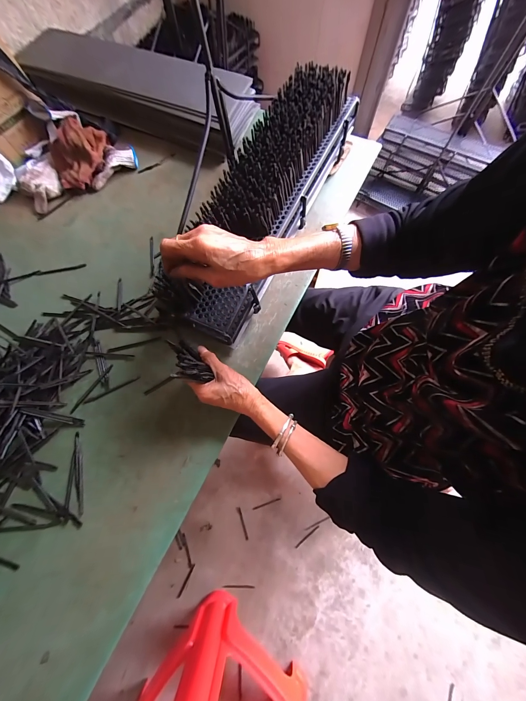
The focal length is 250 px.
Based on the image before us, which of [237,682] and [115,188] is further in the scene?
[237,682]

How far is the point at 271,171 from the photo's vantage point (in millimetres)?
437

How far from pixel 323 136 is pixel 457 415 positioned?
576 mm

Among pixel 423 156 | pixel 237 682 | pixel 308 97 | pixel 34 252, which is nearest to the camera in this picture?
pixel 308 97

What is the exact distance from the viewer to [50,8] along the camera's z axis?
785 millimetres

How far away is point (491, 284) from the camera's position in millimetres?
243

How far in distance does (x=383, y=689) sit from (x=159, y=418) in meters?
1.092

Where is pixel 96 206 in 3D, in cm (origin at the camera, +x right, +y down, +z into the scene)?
(-39.7, -34.3, 60.5)

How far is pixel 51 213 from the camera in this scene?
0.600 metres

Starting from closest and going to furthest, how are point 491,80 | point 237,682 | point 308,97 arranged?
point 308,97 < point 237,682 < point 491,80

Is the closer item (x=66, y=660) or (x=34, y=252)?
(x=66, y=660)

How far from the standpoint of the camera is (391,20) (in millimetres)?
949

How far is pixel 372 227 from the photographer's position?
13.83 inches

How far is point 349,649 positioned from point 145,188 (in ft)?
4.747

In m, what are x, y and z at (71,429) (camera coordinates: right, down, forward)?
(-0.329, 0.135, 0.437)

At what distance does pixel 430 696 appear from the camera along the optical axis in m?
0.755

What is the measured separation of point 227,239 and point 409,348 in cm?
29.6

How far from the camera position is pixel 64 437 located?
0.433 metres

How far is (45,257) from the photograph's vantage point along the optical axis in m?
0.560

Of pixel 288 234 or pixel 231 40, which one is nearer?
pixel 288 234

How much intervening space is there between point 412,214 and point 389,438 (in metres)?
0.316

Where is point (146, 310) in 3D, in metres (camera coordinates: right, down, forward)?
(-0.227, -0.077, 0.496)

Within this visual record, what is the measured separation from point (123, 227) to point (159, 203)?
10.4cm
